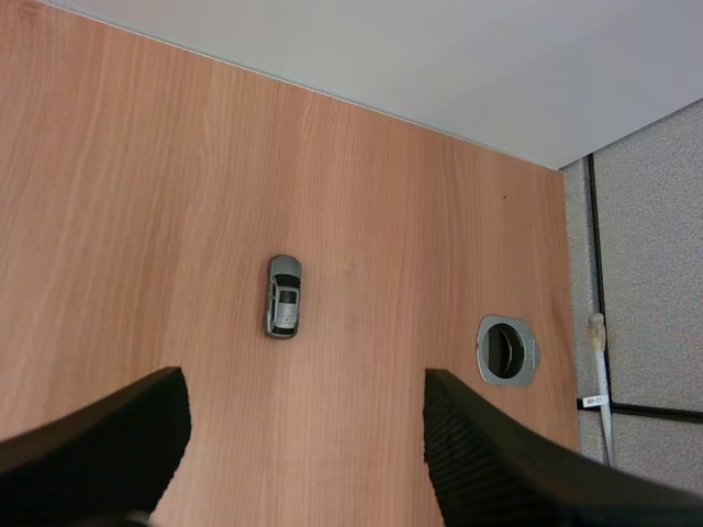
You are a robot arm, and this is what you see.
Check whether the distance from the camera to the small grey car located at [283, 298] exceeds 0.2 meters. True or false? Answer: True.
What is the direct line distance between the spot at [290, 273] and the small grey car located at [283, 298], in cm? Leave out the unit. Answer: 2.2
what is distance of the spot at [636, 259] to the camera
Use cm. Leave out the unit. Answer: 41.4
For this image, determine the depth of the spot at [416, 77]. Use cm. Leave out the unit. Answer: 37.4
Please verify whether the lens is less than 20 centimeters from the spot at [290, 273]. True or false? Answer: False.
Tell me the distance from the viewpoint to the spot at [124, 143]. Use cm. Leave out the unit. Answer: 32.8
